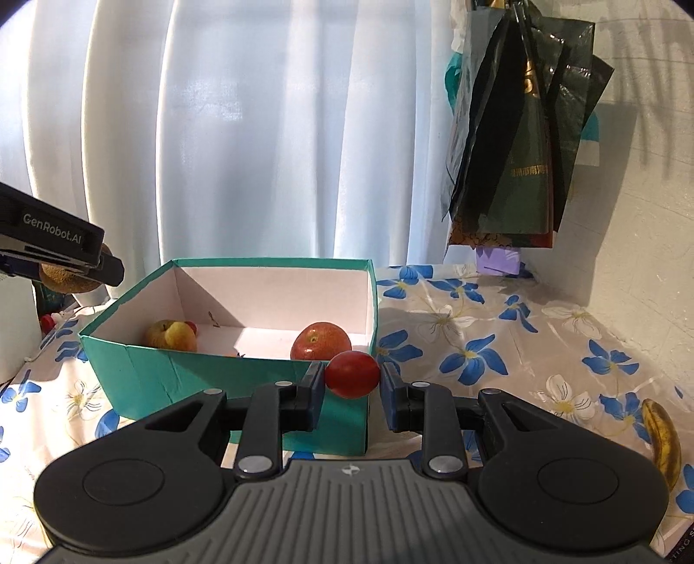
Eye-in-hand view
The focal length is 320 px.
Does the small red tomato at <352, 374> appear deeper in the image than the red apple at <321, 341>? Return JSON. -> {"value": false}
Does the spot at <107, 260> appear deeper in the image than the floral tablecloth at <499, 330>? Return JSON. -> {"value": false}
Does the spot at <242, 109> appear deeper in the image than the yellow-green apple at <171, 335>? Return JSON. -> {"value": true}
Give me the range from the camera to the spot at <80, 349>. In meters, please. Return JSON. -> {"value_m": 0.370}
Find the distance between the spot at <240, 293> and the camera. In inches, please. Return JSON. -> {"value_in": 16.6}
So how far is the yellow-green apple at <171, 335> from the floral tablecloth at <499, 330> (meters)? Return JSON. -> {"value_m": 0.418}
